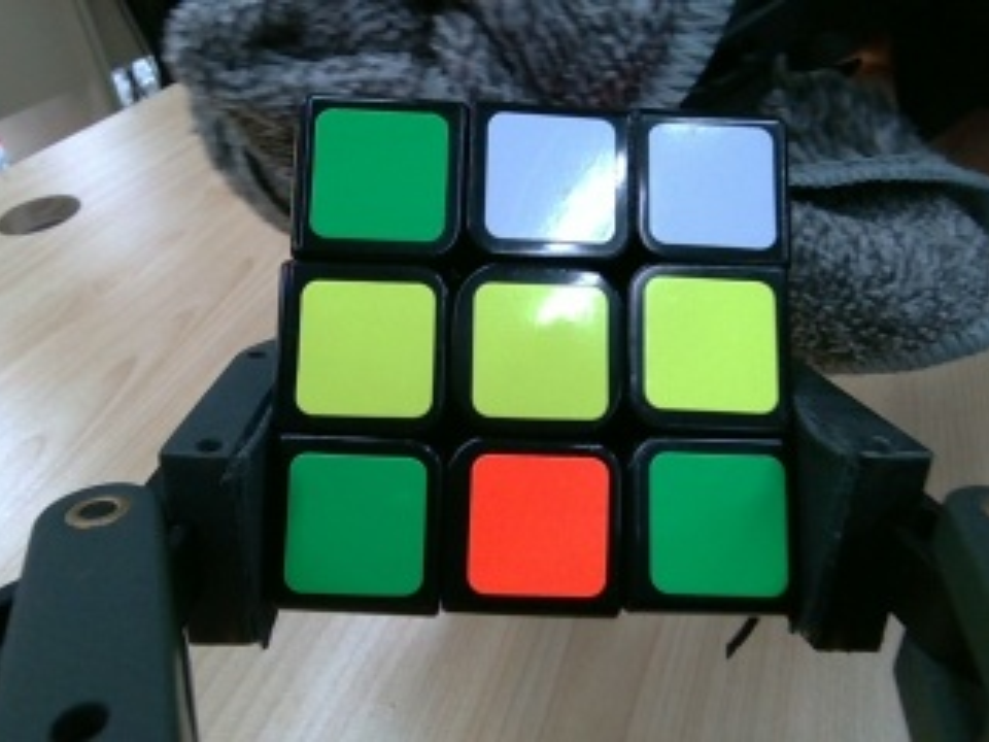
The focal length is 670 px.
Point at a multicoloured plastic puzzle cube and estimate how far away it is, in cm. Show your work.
Location: (533, 397)
Opposite edges: (528, 611), (550, 108)
Size in pixels = √((550 − 528)² + (611 − 108)²) = 503 px
Real size ≈ 6.1 cm
Distance from the camera = focal length × real size ÷ size in pixels = 670 × 6.1 ÷ 503 = 8.1 cm
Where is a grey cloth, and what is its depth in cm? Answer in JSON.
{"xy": [900, 279], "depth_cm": 11.8}
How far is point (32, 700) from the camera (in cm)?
4.8
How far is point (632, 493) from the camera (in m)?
0.079
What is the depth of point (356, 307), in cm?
8.3
